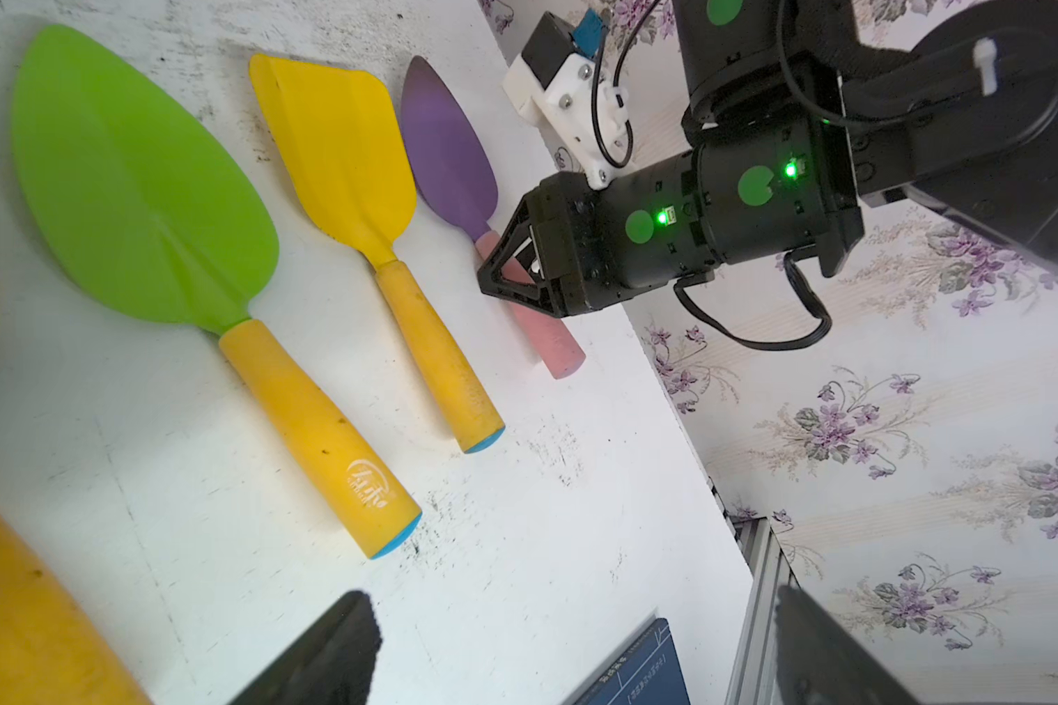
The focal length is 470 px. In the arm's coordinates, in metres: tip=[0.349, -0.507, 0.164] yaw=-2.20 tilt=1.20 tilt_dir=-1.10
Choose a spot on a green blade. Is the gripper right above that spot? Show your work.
Green blade: pixel (145, 204)
Spot straight below the gripper: (288, 623)
Offset right in the picture ~ -0.093 m
Offset up in the picture ~ 0.131 m
Picture right, in the arm's axes = (cos(yaw), sin(yaw)) = (cos(-2.20), sin(-2.20)) = (-0.589, -0.808)
Picture up, in the arm's axes = (-sin(yaw), cos(yaw)) = (0.808, -0.589)
Move = offset right * picture right + offset up * picture up = -0.093 * (-0.589, -0.808) + 0.131 * (0.808, -0.589) = (0.161, -0.002) m
Target = tip + move = (0.349, -0.507) + (0.161, -0.002) = (0.510, -0.509) m
Length of the move = sqrt(0.161**2 + (-0.002)**2) = 0.161 m
Lined up (within 0.02 m)? 0.161 >= 0.02, so no
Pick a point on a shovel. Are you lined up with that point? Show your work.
Shovel: pixel (326, 108)
Spot straight below the gripper: (288, 623)
Offset right in the picture ~ -0.053 m (as if seen from straight overhead; perspective puts the point's pixel right of the landing spot)
Offset up in the picture ~ 0.220 m
Picture right, in the arm's axes = (cos(yaw), sin(yaw)) = (cos(-2.20), sin(-2.20)) = (-0.589, -0.808)
Picture up, in the arm's axes = (-sin(yaw), cos(yaw)) = (0.808, -0.589)
Move = offset right * picture right + offset up * picture up = -0.053 * (-0.589, -0.808) + 0.220 * (0.808, -0.589) = (0.209, -0.087) m
Target = tip + move = (0.349, -0.507) + (0.209, -0.087) = (0.558, -0.594) m
Length of the move = sqrt(0.209**2 + (-0.087)**2) = 0.226 m
Lined up (within 0.02 m)? 0.226 >= 0.02, so no
